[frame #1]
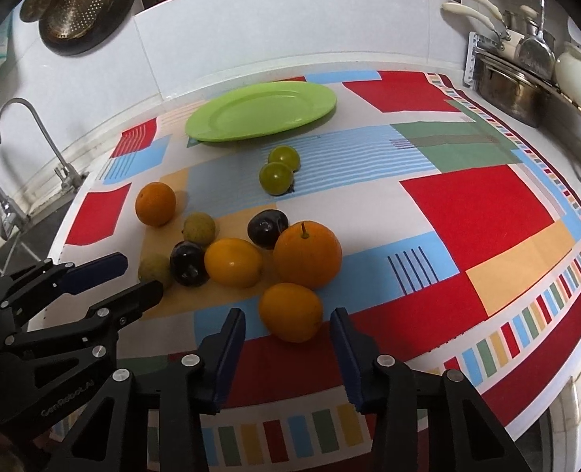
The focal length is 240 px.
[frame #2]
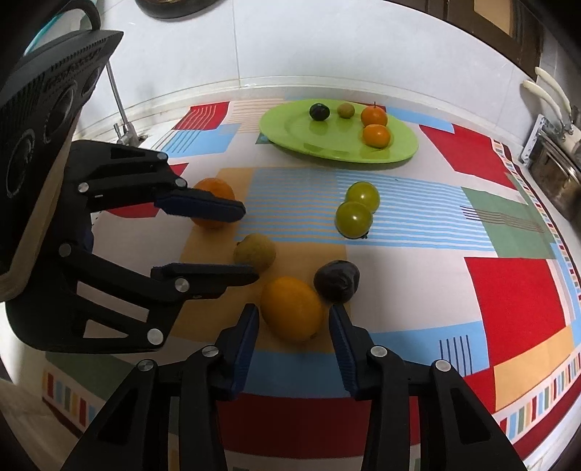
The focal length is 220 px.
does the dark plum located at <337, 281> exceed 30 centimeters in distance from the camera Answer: No.
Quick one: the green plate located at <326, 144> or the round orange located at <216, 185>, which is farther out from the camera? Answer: The green plate.
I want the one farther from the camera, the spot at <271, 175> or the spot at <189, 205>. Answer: The spot at <271, 175>.
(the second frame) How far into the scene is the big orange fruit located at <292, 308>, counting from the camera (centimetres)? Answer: 10.7 centimeters.
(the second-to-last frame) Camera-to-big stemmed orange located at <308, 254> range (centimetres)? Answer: 12.7 centimeters.
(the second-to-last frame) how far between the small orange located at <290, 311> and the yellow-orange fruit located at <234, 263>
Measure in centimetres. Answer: 4.6 centimeters.
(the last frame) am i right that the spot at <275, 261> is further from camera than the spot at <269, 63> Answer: No.
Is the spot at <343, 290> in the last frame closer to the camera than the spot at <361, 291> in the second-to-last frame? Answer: Yes.
